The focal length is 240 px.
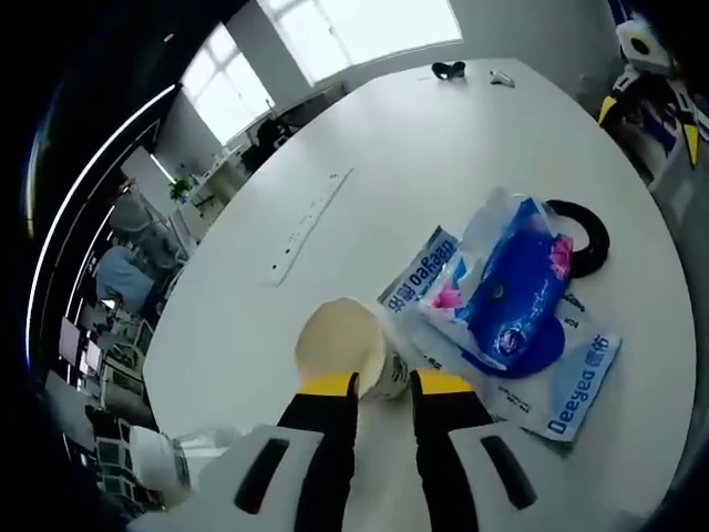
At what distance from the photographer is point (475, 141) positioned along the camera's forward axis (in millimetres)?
354

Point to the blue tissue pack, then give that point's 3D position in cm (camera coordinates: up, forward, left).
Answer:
(506,294), at (-1.7, 16.7, -10.3)

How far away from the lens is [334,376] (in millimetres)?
104

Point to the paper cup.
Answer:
(346, 347)

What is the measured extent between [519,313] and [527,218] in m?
0.081

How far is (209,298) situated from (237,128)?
379.9 cm

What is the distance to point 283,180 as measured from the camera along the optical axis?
592 millimetres

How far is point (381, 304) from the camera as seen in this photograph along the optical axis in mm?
222

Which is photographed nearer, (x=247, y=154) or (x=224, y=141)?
(x=247, y=154)

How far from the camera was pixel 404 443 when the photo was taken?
0.157 metres

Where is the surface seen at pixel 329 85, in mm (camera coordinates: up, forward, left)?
(2019, 1901, 524)

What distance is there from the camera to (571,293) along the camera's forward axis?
16.0 cm

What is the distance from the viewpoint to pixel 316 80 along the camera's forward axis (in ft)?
6.270

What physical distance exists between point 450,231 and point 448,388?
207 millimetres

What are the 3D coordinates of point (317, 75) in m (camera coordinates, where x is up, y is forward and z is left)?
(2.196, 1.863, 0.677)

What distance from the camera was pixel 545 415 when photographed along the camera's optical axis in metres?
0.117

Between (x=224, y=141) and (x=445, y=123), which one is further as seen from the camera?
(x=224, y=141)

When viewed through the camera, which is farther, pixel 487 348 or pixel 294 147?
pixel 294 147

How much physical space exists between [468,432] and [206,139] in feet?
16.447
